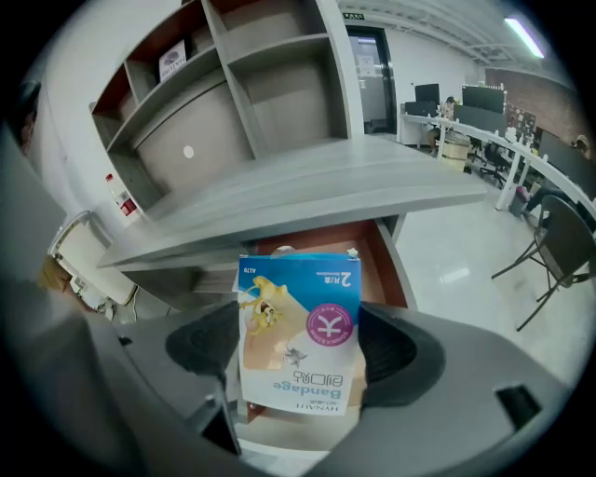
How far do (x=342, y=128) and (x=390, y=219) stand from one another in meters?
0.309

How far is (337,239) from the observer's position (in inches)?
9.90

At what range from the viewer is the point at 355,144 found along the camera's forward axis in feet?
0.831

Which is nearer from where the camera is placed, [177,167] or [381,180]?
[381,180]

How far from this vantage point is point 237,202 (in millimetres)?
159

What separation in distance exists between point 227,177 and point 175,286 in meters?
0.687

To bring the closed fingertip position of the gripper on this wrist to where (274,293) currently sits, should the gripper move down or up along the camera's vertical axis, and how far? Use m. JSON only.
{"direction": "up", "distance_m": 0.019}

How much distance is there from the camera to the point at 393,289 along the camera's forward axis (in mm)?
151

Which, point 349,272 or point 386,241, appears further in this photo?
point 386,241

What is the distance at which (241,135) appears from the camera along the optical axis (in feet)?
1.338

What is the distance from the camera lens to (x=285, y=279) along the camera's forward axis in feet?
0.272

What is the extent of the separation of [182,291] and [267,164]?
797mm

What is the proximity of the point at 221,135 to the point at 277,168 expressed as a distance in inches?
15.02

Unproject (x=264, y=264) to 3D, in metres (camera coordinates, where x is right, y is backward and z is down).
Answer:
(-0.022, -0.089, 0.018)

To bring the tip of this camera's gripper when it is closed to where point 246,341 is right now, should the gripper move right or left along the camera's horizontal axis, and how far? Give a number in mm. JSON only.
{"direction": "left", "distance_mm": 29}

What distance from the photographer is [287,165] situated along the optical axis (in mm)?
228

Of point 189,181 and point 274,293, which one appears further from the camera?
point 189,181

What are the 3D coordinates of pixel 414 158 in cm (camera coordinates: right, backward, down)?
(16.9, -15.2, -11.3)

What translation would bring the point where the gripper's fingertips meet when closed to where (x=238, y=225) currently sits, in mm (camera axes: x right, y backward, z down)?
(-45, -11, -63)

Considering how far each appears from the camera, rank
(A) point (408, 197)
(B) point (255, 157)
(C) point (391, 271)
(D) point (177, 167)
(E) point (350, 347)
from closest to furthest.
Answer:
(E) point (350, 347), (A) point (408, 197), (C) point (391, 271), (B) point (255, 157), (D) point (177, 167)

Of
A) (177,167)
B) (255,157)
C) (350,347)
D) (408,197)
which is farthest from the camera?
(177,167)

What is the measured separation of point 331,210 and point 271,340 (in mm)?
101

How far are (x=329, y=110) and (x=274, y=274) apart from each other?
0.519 metres

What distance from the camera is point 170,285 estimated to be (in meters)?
0.552

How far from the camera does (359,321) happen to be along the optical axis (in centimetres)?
7.3

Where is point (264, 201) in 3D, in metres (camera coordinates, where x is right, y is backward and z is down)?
(-0.035, -0.140, -0.036)

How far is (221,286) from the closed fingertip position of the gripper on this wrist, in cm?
68.0
